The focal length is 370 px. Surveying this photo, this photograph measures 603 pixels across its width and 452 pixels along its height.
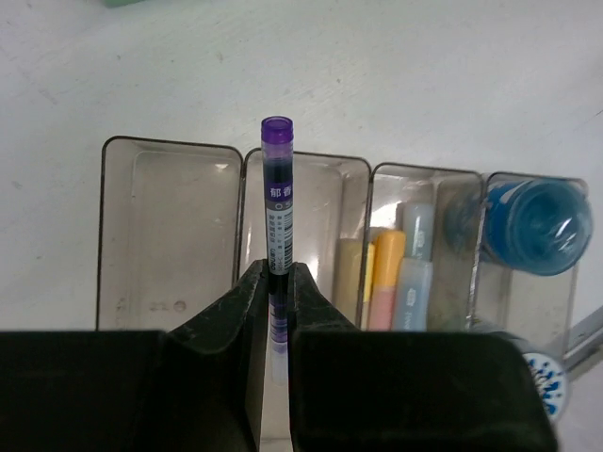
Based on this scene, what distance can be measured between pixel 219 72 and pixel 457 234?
210 mm

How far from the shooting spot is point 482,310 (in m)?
0.316

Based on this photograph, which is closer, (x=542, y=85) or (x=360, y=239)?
(x=360, y=239)

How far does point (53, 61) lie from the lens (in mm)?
249

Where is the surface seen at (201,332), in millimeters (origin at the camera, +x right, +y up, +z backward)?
(-20, -22, -79)

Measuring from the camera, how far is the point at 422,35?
0.288 metres

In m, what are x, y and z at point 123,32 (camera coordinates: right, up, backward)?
(-0.119, 0.137, -0.255)

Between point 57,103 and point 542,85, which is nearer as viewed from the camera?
point 57,103

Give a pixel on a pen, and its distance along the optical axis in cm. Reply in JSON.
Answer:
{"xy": [276, 188], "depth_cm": 11.4}

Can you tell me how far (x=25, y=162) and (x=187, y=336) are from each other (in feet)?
0.819

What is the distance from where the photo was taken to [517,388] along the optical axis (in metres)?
0.031

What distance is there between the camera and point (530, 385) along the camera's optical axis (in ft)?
0.105

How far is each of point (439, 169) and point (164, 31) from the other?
0.698 ft

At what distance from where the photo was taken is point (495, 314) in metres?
0.318

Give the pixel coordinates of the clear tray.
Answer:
(105, 234)

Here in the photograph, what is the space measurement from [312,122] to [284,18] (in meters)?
0.078

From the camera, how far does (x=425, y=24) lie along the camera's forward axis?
287 millimetres

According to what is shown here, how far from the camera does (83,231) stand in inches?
10.29

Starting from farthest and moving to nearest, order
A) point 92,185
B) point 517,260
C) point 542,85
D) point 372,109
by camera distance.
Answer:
point 542,85 → point 372,109 → point 92,185 → point 517,260

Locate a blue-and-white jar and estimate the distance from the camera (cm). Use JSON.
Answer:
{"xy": [544, 373], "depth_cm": 24.7}
